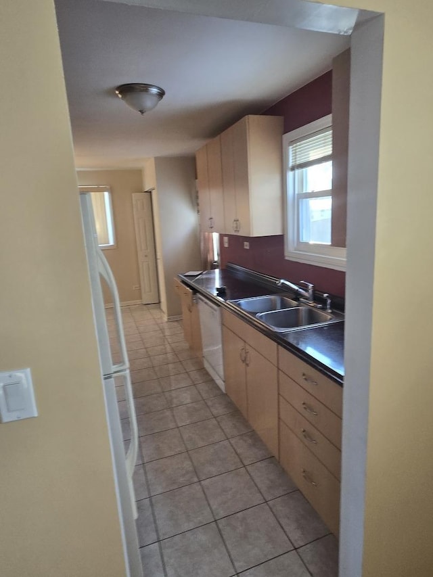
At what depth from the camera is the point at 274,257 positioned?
3.15 meters

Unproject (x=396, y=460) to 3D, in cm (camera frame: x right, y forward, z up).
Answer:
(62, 119, -60)

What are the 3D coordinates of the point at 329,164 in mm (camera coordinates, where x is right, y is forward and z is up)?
(778, 2381, 855)

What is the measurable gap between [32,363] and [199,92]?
2219mm

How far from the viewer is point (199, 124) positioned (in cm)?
321

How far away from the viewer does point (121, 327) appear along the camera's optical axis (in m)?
1.17

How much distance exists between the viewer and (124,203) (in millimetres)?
6105

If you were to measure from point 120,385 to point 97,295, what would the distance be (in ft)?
8.27

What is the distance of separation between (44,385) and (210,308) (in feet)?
7.24

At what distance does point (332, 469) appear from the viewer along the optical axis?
1583 millimetres

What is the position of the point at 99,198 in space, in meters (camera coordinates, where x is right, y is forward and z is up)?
(-2.02, 5.98, 1.56)

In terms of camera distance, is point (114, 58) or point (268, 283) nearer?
point (114, 58)

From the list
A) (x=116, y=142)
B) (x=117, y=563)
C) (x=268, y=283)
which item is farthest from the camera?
(x=116, y=142)

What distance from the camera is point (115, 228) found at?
614 cm

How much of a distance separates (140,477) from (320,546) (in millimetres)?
1106

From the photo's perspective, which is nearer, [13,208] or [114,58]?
[13,208]

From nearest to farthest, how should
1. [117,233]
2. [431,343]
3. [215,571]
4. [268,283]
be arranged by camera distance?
[431,343]
[215,571]
[268,283]
[117,233]

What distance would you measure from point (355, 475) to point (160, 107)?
2.67 m

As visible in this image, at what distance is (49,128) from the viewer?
0.70 m

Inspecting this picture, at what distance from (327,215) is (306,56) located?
39.6 inches

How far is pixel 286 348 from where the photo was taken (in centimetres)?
183

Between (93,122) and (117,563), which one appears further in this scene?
(93,122)

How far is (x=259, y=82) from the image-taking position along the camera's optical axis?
226 cm
